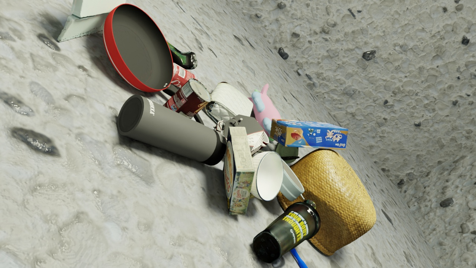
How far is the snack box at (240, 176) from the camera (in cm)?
77.1
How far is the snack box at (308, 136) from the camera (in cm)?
110.5
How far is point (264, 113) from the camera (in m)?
1.225
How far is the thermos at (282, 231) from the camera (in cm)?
81.5
